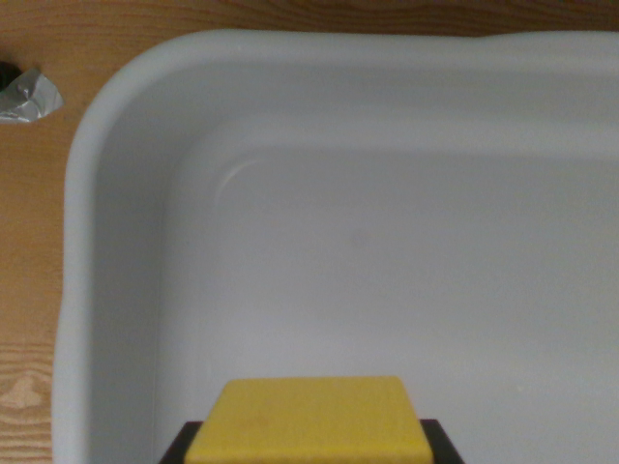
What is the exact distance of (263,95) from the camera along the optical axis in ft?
1.278

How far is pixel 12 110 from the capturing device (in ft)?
1.477

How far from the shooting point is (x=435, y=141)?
1.435ft

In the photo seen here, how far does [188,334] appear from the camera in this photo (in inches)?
17.79

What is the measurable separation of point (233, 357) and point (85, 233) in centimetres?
16.3

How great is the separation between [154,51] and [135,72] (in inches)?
0.61

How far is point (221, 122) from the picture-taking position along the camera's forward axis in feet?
1.408

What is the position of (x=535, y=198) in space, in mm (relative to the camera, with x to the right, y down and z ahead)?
(164, -29, 439)

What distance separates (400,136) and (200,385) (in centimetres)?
24.3

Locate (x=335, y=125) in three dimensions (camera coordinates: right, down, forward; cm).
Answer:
(1.6, -8.4, 43.7)

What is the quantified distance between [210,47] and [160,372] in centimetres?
24.5

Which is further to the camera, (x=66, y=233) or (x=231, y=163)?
(x=231, y=163)

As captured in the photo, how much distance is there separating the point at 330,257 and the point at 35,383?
0.255 m

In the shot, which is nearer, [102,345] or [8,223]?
[102,345]

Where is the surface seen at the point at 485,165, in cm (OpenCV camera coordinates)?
(12.7, -5.4, 43.8)

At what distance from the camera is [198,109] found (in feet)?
1.297

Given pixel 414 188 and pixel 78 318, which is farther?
pixel 414 188

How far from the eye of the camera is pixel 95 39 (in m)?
0.450

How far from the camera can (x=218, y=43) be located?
32.5cm

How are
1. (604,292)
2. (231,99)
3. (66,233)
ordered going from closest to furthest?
(66,233) → (231,99) → (604,292)

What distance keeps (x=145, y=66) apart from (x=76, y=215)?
9.3 centimetres

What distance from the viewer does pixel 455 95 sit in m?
0.379

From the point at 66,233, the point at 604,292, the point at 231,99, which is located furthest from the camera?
the point at 604,292
